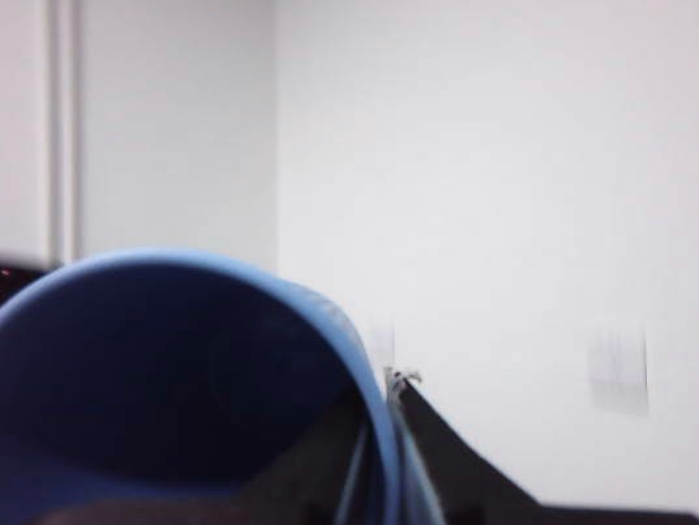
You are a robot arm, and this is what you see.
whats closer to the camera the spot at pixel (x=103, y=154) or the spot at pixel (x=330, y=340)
The spot at pixel (x=330, y=340) is nearer the lens.
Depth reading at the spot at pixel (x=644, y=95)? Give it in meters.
0.86 metres.
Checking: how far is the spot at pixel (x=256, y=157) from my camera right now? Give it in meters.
Around 1.44 metres.
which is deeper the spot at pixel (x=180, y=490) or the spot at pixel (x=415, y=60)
The spot at pixel (x=415, y=60) is the more distant one.
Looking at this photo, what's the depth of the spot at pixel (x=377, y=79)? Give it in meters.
The depth is 1.30 metres.
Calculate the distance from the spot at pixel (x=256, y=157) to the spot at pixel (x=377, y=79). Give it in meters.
I get 0.35 metres.
